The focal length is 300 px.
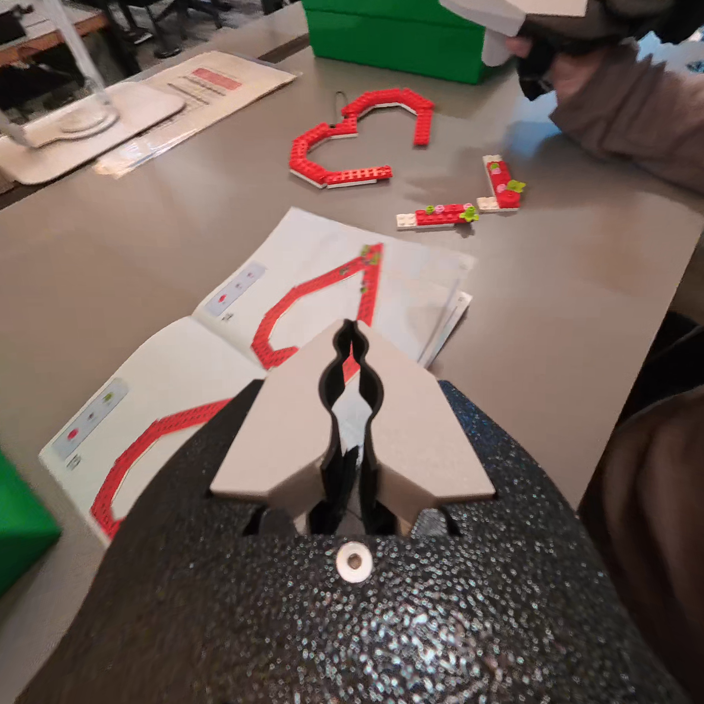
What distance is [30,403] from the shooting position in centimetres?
20.7

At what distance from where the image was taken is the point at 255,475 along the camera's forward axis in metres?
0.07

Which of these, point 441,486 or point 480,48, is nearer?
point 441,486

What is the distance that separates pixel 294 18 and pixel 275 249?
611 millimetres

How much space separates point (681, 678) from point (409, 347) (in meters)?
0.20

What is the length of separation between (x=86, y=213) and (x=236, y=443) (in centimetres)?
38.0

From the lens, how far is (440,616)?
0.143 ft

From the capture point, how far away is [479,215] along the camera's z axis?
0.876 feet

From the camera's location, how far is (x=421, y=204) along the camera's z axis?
0.28m

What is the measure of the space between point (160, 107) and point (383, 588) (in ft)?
1.91

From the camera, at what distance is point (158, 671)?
0.127 ft

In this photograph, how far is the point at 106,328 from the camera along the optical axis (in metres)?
0.23

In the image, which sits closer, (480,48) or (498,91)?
(480,48)

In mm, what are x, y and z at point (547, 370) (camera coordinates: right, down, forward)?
(125, 12, 191)

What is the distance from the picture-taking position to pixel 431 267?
9.50 inches

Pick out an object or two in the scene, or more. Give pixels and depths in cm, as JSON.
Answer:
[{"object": "open instruction booklet", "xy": [210, 344], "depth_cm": 21.9}, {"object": "green bin", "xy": [396, 38], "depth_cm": 38.8}]

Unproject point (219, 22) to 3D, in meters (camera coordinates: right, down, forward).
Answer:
(-1.235, -3.080, 2.830)

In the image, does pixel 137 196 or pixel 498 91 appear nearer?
pixel 137 196
